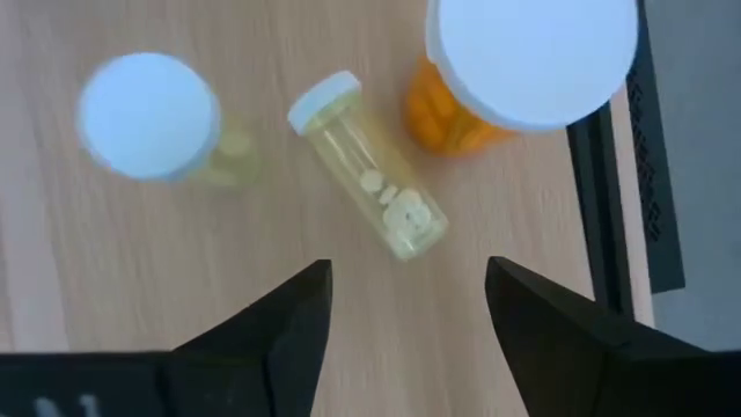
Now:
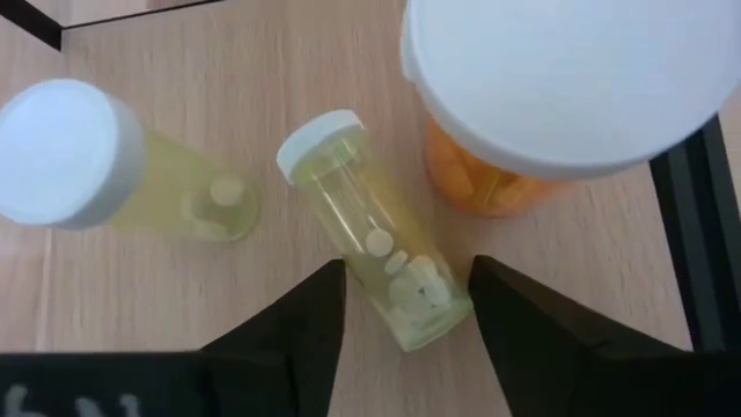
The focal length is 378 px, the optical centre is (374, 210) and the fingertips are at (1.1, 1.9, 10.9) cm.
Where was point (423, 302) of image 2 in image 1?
[409, 225]
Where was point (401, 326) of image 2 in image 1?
[396, 242]
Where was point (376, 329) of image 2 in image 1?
[368, 251]
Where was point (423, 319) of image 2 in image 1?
[412, 236]
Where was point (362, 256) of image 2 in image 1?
[362, 192]
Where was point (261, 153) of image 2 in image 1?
[256, 106]
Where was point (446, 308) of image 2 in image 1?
[429, 228]
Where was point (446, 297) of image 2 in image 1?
[428, 219]
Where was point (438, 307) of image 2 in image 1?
[422, 227]
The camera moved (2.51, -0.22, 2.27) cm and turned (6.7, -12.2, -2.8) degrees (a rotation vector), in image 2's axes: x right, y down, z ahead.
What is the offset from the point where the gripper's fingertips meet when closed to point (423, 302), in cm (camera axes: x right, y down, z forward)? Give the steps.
In image 1: (409, 225)
Lens distortion: small
With the camera's turn undone = (409, 225) rotated by (-6.7, 12.2, 2.8) degrees = (492, 275)
Shift in x = 492 − 423 = 69 px
Pixels from centre = 492 − 374 = 118 px
Depth = (focal length × move right − pixels from centre × move ahead) / shift = (378 × 2.51 − 118 × 2.27) / 69 = (948.78 − 267.86) / 69 = 680.92 / 69 = 9.9 cm
Right of the camera = (x − centre x) × depth / focal length = (423 − 374) × 9.9 / 378 = 1.3 cm
Down from the camera = (y − centre y) × depth / focal length = (302 − 210) × 9.9 / 378 = 2.4 cm
From the fingertips = (right, down, depth) − fingertips = (1.3, 2.4, 9.9) − (1.1, 1.9, 10.9) = (0.2, 0.5, -1.0) cm
Between the fingers? yes
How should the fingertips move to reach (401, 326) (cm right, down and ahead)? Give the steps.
In image 1: (396, 242)
Lens distortion: small
With the camera's turn undone = (396, 242) rotated by (-6.7, 12.2, 2.8) degrees = (477, 292)
Shift in x = 477 − 401 = 76 px
Pixels from centre = 477 − 374 = 103 px
Depth = (focal length × move right − pixels from centre × move ahead) / shift = (378 × 2.51 − 103 × 2.27) / 76 = (948.78 − 233.81) / 76 = 714.97 / 76 = 9.4 cm
Right of the camera = (x − centre x) × depth / focal length = (401 − 374) × 9.4 / 378 = 0.7 cm
Down from the camera = (y − centre y) × depth / focal length = (326 − 210) × 9.4 / 378 = 2.9 cm
From the fingertips = (right, down, depth) − fingertips = (0.7, 2.9, 9.4) − (1.1, 1.9, 10.9) = (-0.4, 1.0, -1.5) cm
Between the fingers? yes
